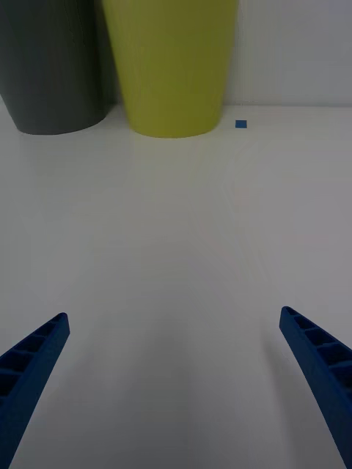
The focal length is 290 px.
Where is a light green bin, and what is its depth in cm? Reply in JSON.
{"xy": [172, 66], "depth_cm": 37.2}
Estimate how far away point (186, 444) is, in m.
0.140
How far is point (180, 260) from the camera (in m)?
0.238
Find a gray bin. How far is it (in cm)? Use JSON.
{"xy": [50, 66], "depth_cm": 40.3}
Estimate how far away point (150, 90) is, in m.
0.398
